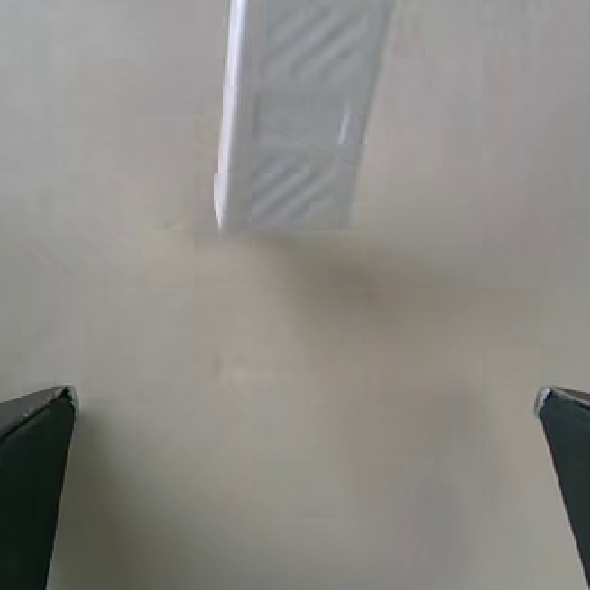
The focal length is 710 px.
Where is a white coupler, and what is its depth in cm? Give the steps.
Position in the image: (301, 94)
Endpoints: (223, 81), (373, 93)
Size in the image = sqrt((373 - 223)^2 + (93 - 81)^2) = 150 px
Real size: about 1.9 cm
Distance from the camera = focal length * real size / size in the image = 710 * 1.9 / 150 = 9.0 cm
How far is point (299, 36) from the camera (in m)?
0.08
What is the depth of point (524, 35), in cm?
13.1
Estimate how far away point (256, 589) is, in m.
0.10
